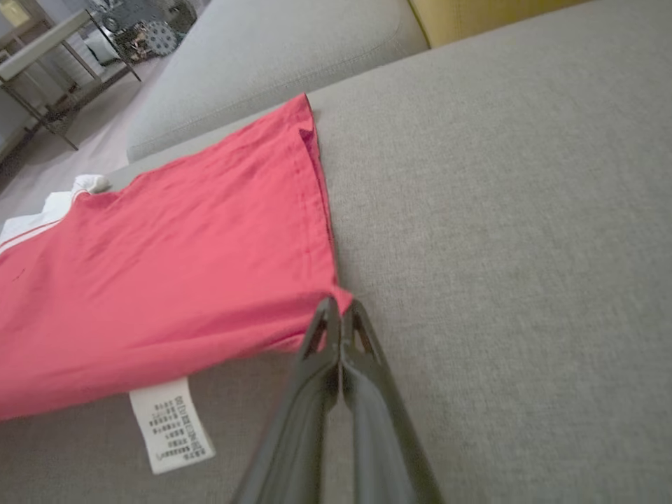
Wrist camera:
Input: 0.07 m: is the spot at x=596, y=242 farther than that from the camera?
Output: Yes.
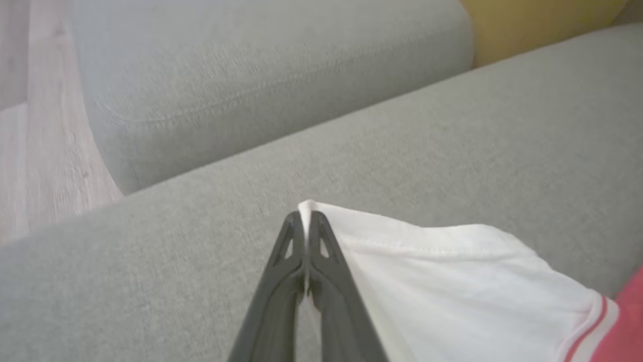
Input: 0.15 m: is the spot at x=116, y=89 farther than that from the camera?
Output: Yes.
